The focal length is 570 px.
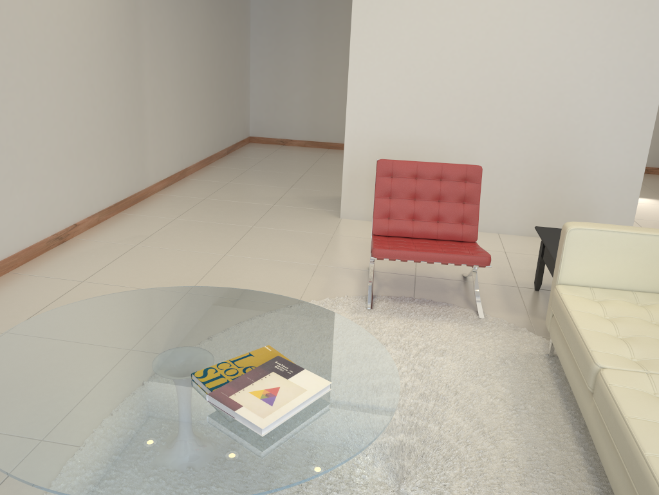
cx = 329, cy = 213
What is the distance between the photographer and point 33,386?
1.89 metres

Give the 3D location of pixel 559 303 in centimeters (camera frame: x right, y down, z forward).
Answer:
(109, 43, 270)

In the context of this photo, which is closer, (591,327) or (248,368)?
(248,368)

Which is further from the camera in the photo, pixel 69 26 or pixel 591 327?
pixel 69 26

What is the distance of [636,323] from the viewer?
2.47 metres

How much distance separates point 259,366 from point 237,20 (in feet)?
21.7

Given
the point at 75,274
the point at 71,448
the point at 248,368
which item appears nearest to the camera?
the point at 71,448

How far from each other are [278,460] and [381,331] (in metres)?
1.63

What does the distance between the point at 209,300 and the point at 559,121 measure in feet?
11.2

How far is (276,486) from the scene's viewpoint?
152cm

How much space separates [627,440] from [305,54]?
7.25 metres

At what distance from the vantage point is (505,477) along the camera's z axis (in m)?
2.14

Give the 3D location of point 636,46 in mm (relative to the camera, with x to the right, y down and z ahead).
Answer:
(2382, -1296, 4426)

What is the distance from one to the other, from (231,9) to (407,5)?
3.52 metres

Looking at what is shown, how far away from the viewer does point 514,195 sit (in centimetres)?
490

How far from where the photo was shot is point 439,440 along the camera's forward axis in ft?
7.65

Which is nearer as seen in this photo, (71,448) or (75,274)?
(71,448)

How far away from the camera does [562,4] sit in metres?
4.43

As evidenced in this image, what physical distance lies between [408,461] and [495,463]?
34 cm

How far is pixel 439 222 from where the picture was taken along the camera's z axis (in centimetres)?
376

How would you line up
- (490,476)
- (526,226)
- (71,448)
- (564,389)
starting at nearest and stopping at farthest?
1. (71,448)
2. (490,476)
3. (564,389)
4. (526,226)

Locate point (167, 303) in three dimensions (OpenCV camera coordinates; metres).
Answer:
(-0.72, 0.40, 2.52)

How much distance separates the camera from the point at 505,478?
2141mm
